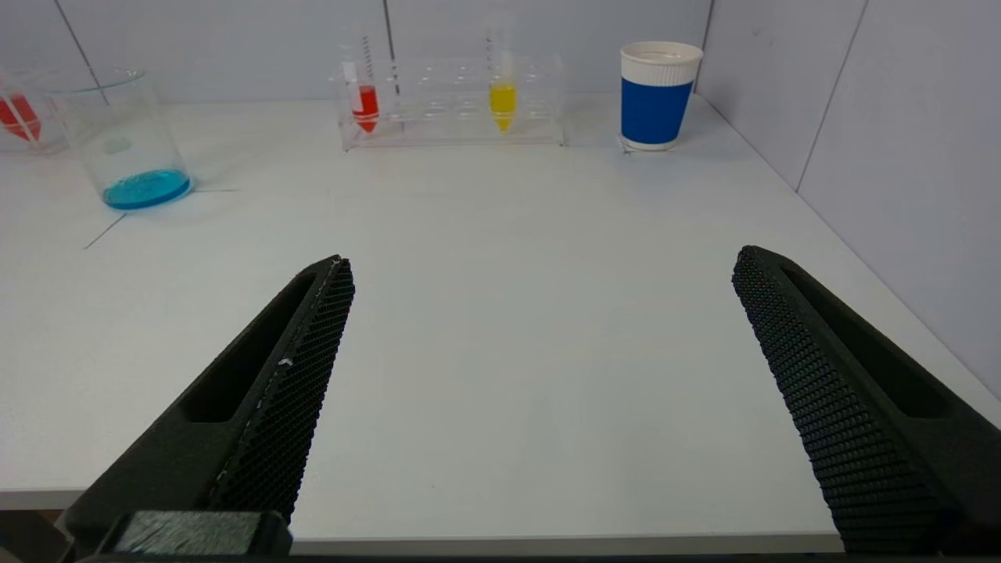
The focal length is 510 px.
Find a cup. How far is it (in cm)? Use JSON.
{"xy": [658, 61], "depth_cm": 46.5}
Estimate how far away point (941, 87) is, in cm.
30.2
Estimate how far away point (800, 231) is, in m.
0.404
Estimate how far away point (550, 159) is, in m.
0.514
